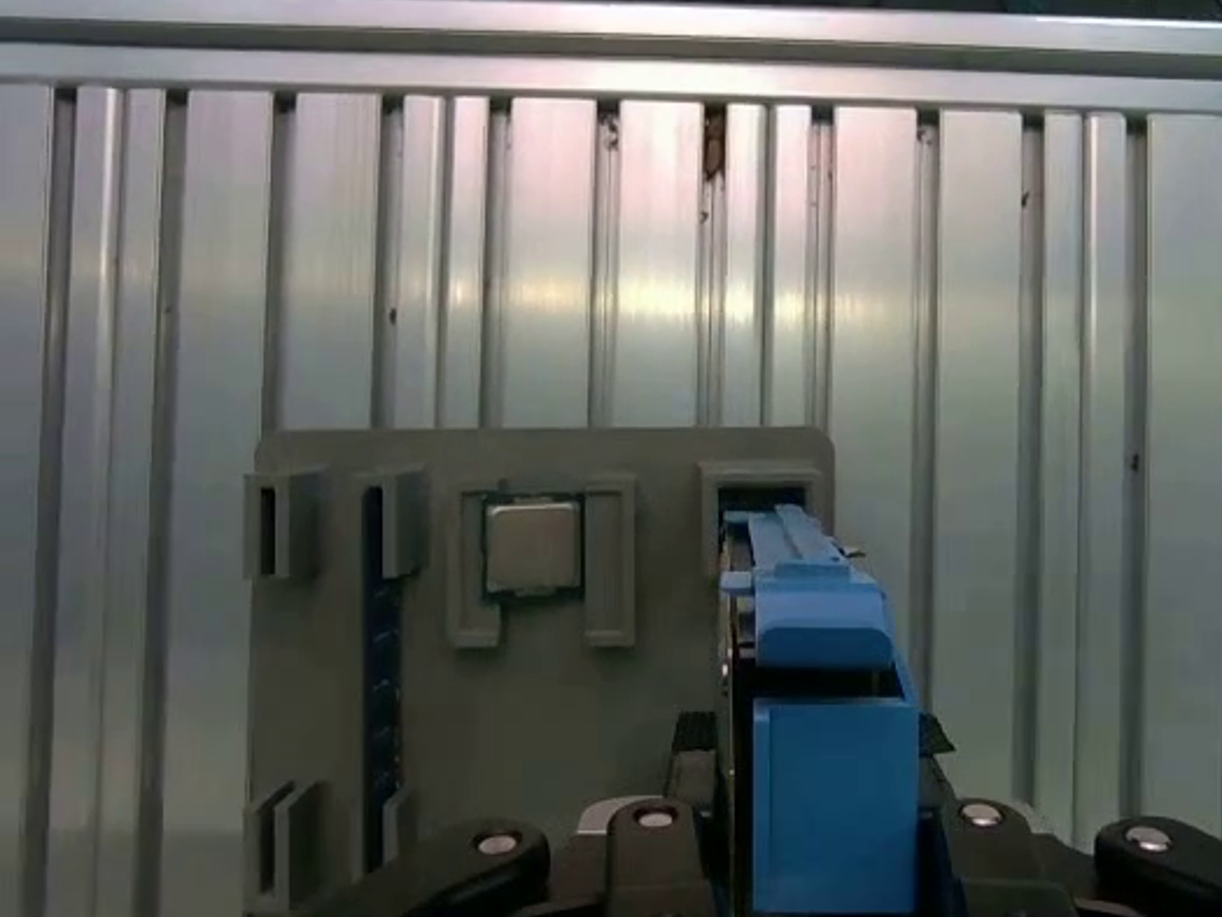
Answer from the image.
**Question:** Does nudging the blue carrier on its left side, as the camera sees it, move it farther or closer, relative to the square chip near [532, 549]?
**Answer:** farther

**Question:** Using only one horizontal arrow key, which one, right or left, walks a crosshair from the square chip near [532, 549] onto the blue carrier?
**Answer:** right

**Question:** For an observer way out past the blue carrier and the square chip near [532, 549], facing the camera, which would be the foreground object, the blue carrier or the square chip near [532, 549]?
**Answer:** the square chip

